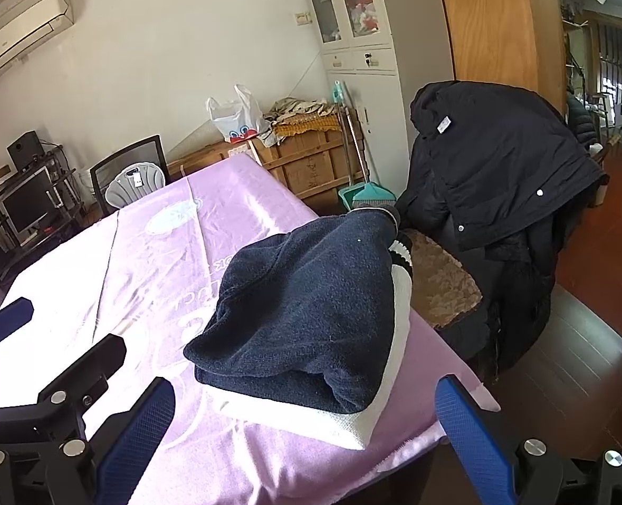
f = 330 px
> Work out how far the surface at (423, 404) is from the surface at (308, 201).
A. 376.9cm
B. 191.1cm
B.
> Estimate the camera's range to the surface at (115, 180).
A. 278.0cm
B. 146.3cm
B.
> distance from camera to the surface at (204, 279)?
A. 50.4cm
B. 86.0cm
A.
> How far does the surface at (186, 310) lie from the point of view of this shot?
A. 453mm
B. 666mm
A.
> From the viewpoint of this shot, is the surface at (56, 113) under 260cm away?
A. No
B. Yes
B.
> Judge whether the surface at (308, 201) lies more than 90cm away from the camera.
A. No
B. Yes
B.
